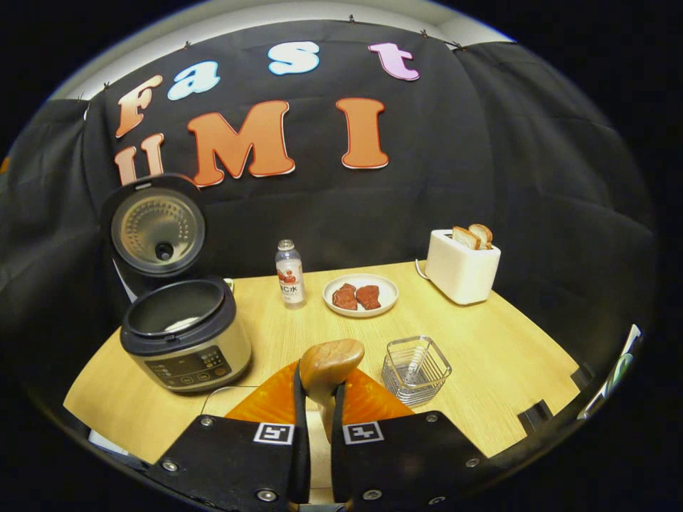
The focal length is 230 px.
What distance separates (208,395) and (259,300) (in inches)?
14.64

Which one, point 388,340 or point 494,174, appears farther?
point 494,174

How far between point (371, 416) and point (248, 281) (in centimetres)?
75.1

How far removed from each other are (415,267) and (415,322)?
34.7 cm

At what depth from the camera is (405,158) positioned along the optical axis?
0.707 m

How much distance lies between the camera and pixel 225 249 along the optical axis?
0.746 m

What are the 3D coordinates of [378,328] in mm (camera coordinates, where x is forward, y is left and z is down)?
(471, -84, 181)

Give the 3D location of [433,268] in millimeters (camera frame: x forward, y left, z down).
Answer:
(639, -277, 40)

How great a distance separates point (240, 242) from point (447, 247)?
26.25 inches

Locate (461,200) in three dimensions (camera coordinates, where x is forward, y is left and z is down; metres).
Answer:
(0.782, -0.478, -0.246)

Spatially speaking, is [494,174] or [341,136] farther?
[494,174]

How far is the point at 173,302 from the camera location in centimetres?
38.6

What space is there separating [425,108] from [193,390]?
111.6 cm

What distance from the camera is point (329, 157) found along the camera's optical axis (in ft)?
2.232

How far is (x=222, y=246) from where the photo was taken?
2.431 ft

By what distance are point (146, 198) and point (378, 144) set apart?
0.694 m

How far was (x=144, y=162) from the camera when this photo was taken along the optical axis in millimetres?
554

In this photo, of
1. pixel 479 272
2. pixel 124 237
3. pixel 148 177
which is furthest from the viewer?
pixel 479 272

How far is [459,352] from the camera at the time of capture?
0.365 metres

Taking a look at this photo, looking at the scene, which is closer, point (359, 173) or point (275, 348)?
point (275, 348)

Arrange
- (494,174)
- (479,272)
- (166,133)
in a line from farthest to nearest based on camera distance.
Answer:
(494,174), (166,133), (479,272)

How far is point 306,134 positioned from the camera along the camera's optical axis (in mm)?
636

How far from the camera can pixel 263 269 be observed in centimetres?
79.6
